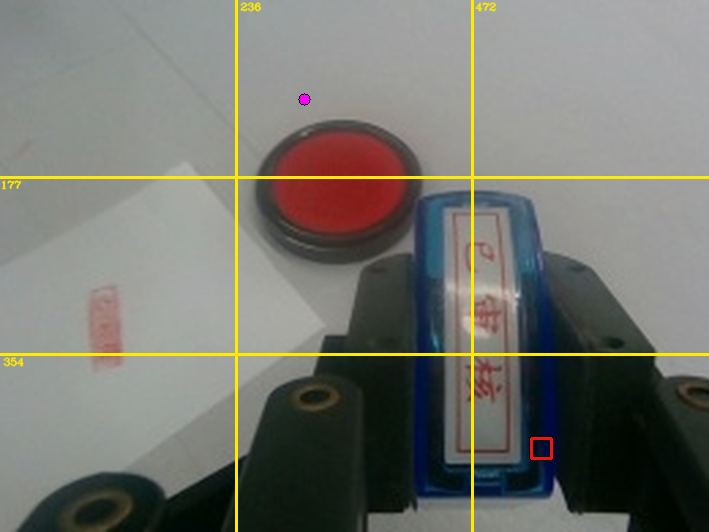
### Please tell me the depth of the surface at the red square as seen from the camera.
0.082 meters

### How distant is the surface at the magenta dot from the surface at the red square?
0.244 meters

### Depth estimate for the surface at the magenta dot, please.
0.295 meters

